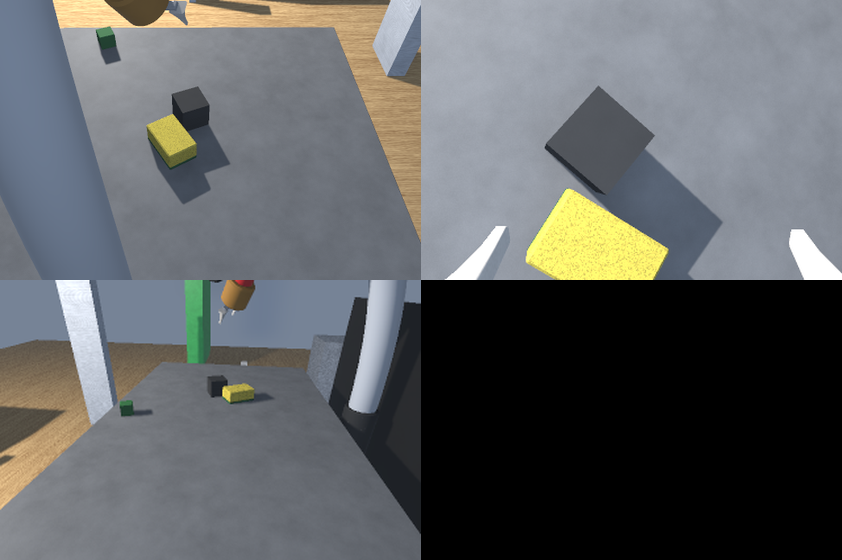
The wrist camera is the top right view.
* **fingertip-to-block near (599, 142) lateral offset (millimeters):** left by 35
